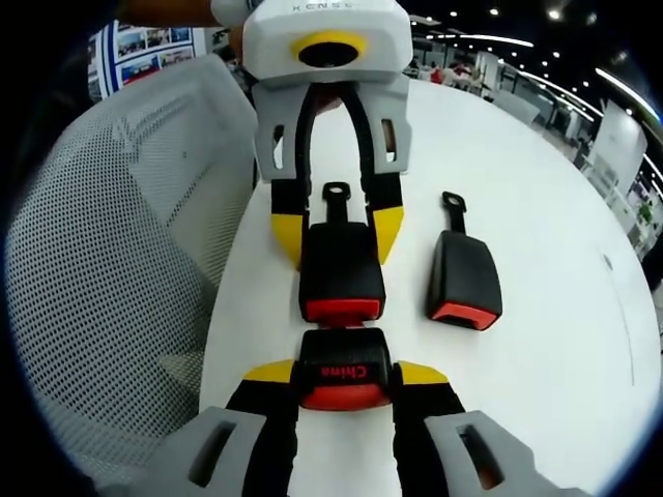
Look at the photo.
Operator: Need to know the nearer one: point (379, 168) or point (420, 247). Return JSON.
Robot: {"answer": "point (379, 168)"}
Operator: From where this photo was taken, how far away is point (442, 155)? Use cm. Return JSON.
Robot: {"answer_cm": 30.8}
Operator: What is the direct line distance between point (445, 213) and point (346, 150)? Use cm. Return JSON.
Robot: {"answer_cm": 17.2}
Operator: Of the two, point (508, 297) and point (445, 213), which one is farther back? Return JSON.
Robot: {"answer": "point (445, 213)"}
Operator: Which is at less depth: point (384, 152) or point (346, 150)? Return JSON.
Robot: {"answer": "point (384, 152)"}
